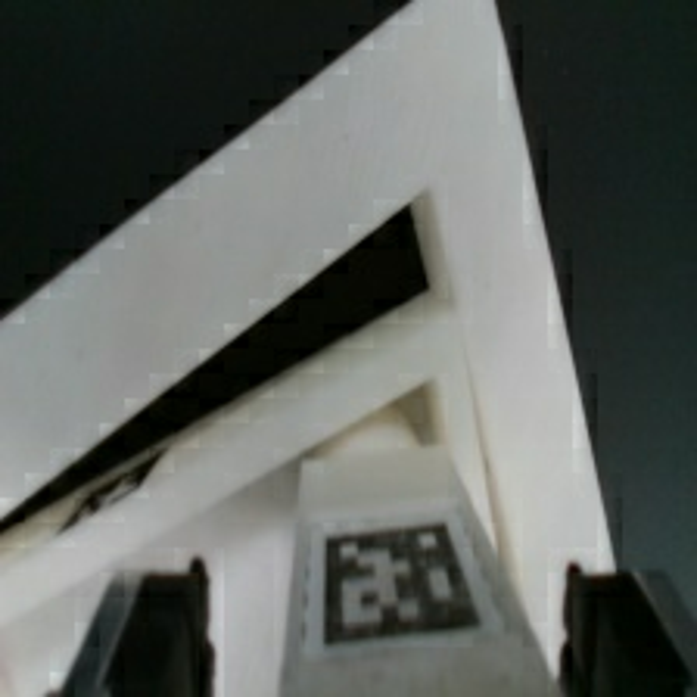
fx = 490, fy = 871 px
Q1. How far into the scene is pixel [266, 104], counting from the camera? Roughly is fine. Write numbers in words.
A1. Twelve centimetres.

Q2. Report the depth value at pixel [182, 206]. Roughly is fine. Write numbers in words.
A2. Ten centimetres.

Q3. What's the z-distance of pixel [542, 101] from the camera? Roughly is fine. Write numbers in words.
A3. Thirteen centimetres.

